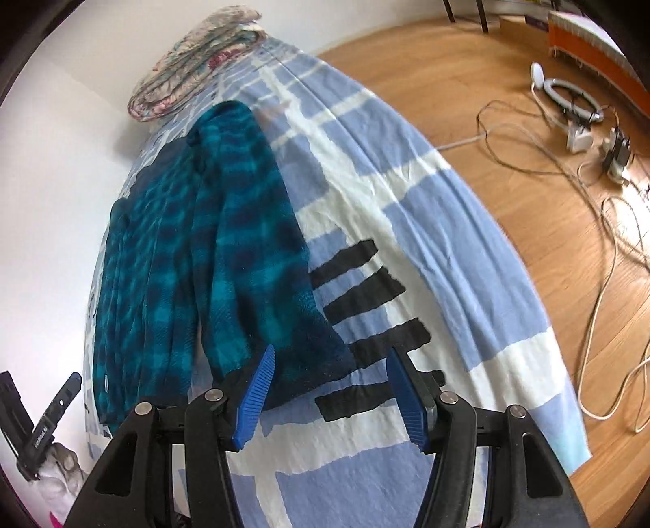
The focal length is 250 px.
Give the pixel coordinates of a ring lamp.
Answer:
(564, 94)

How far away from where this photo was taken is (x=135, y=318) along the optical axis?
26.8 cm

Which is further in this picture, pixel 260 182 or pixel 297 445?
pixel 260 182

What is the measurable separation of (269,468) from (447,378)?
0.13 meters

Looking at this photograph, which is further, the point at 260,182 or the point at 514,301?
the point at 260,182

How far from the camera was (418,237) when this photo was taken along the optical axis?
0.471 ft

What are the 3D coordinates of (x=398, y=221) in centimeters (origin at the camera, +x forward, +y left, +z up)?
(15.3, -4.6, 3.9)

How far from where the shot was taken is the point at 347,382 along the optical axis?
0.14 metres

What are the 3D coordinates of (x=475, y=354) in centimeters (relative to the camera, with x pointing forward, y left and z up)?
(10.8, -7.7, -3.8)

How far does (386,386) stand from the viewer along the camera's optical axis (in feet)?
0.41

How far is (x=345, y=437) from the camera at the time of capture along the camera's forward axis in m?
0.12

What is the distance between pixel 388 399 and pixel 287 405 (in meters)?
0.07

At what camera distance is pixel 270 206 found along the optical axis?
204 mm

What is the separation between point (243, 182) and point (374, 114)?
14.8 cm

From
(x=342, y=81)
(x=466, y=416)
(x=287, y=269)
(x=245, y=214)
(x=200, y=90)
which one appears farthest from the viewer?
(x=200, y=90)

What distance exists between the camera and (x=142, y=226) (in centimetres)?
37.9

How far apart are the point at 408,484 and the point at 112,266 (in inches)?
23.33

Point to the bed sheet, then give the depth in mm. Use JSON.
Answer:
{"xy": [427, 211], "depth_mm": 146}

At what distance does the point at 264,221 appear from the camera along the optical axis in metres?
0.20
